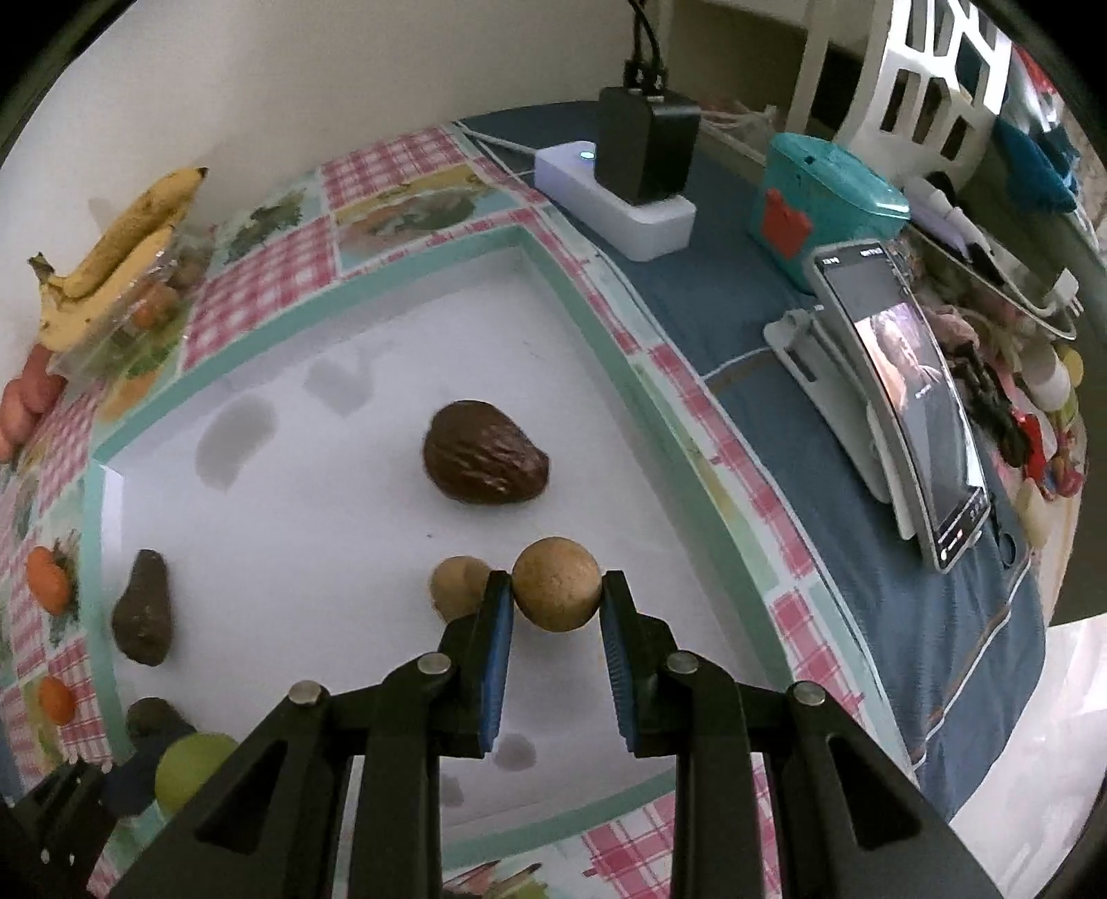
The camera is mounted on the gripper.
1. Suppose a calibration error shifted a marker from the phone to the tan round fruit seen at (555, 575). In which direction is the shift, left or right?
left
2. From the camera's view, does putting your hand on the left side of the tan round fruit seen at (555, 575) and pushing move the tan round fruit seen at (555, 575) toward the phone?
yes
3. If a scanner read this picture from top to bottom, which of the tan round fruit seen at (555, 575) or the phone would get scanned last?
the tan round fruit
